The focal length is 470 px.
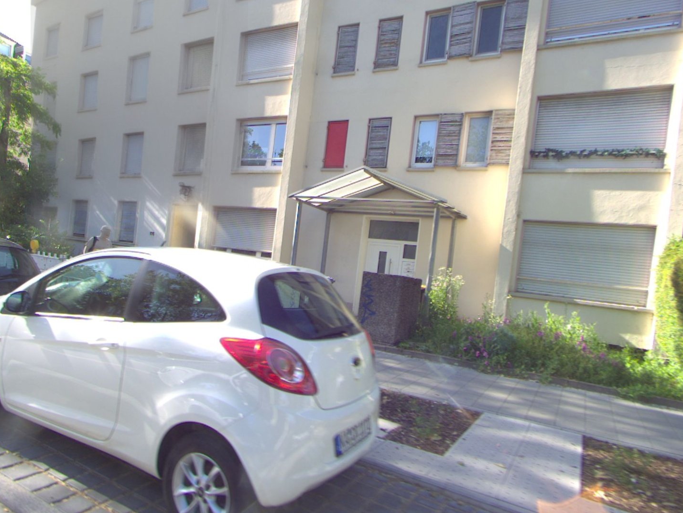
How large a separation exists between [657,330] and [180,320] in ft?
33.6

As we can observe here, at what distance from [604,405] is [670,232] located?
5241 mm

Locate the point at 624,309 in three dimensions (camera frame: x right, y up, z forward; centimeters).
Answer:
(592, -109, 1040)

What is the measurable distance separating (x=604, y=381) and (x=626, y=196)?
15.8ft

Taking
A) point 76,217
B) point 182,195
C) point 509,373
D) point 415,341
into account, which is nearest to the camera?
point 509,373

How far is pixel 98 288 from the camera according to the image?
10.5ft

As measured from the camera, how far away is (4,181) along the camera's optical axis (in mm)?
20371

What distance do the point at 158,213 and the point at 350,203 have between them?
27.6 feet

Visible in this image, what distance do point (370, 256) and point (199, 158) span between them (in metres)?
7.74

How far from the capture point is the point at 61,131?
2130 cm

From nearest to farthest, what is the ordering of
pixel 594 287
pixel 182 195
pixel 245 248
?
1. pixel 594 287
2. pixel 245 248
3. pixel 182 195

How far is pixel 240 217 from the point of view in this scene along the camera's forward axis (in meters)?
15.4

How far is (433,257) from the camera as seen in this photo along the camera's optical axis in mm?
10895

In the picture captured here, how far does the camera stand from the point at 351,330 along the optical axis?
113 inches

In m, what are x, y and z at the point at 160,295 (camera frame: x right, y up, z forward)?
(-1.13, -0.23, 2.84)

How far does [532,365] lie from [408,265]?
6014mm

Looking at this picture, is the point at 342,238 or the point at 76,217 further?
the point at 76,217

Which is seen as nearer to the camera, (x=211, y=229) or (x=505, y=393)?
(x=505, y=393)

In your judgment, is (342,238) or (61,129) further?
(61,129)

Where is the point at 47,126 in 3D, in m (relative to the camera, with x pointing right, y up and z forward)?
(-14.12, 6.01, 21.80)

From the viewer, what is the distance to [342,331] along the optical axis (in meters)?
2.83

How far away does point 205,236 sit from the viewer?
51.2ft

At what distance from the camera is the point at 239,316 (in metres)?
2.53
